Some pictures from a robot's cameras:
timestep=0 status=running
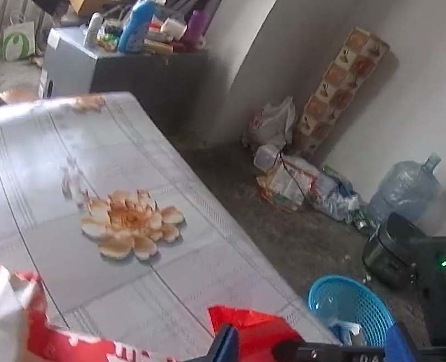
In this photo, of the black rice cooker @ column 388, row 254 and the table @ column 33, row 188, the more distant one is the black rice cooker.
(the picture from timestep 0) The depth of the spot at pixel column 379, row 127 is 158 cm.
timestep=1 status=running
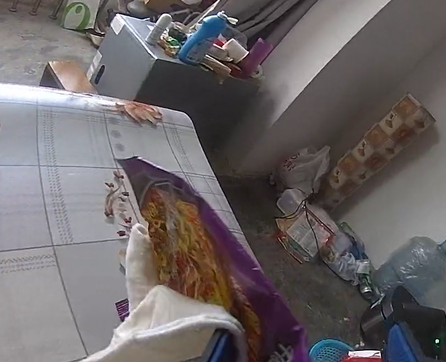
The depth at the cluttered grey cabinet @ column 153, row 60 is 93 cm.
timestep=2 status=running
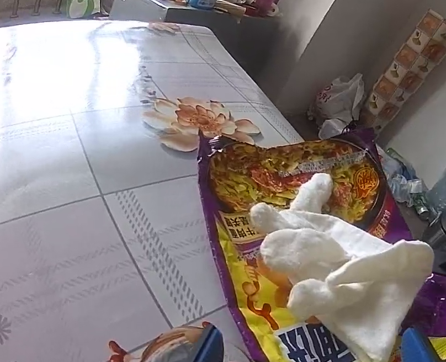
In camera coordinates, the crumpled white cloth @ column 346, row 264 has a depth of 17 cm.
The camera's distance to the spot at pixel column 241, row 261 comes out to 20 cm.
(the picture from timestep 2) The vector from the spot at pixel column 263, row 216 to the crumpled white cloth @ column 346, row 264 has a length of 6 cm.
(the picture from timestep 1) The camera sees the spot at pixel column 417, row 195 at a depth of 149 cm.
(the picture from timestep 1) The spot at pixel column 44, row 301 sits 22 cm from the camera.
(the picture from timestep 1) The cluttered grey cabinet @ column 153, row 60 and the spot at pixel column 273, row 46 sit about 70 cm from each other.
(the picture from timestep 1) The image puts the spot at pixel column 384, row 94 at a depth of 159 cm.
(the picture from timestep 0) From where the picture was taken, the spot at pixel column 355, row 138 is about 168 cm away.
